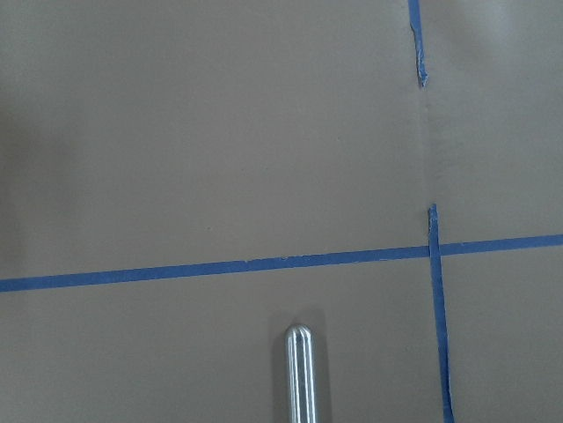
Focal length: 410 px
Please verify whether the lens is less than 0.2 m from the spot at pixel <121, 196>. No.
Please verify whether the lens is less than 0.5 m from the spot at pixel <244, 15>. Yes.
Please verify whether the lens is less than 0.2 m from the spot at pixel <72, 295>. No.
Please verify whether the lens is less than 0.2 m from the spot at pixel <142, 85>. No.
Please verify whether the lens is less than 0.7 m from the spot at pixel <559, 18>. Yes.
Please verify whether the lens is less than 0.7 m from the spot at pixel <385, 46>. Yes.
